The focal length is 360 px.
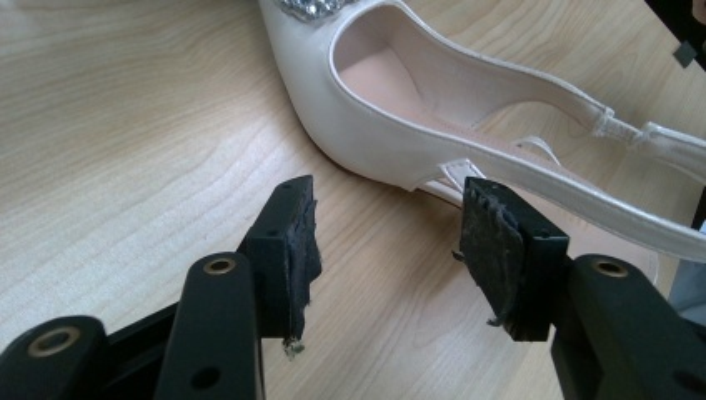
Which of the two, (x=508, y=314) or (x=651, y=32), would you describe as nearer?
(x=508, y=314)

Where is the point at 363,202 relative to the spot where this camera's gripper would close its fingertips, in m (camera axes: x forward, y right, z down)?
(0.072, -0.004, -0.001)

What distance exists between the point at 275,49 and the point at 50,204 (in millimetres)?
114

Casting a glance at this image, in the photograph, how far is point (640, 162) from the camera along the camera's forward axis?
11.63 inches

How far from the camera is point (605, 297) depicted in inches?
2.41

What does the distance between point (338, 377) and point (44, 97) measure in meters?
0.165

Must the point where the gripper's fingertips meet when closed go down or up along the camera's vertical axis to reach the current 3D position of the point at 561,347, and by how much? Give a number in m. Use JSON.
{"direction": "down", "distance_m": 0.028}

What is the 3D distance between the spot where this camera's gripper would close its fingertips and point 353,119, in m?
0.058

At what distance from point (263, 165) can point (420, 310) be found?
0.102 m

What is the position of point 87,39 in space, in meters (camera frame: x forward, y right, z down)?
(0.157, -0.116, -0.070)

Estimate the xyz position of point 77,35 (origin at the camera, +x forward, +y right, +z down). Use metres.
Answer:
(0.155, -0.120, -0.071)

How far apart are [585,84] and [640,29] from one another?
0.157m

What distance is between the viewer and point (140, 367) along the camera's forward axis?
6.2 centimetres

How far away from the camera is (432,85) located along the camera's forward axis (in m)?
0.191

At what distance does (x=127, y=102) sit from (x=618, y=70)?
1.289 feet

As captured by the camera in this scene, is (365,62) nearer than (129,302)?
No

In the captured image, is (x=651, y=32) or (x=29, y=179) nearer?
(x=29, y=179)

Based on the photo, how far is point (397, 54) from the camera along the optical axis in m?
0.194

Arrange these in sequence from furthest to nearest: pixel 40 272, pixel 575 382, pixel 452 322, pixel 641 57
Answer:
pixel 641 57 → pixel 452 322 → pixel 40 272 → pixel 575 382

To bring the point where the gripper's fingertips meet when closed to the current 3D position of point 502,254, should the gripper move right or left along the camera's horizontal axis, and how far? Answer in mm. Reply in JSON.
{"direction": "right", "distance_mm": 24}

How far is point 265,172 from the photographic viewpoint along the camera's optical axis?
0.168 m

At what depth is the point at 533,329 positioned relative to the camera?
0.079m

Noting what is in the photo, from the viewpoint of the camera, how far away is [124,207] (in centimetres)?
14.1

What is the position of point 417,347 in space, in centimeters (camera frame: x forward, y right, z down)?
(16.9, 3.0, 6.9)

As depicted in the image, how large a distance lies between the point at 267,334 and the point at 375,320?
9.6 centimetres

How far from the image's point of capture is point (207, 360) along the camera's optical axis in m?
0.050

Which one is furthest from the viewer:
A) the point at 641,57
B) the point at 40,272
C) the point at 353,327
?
the point at 641,57
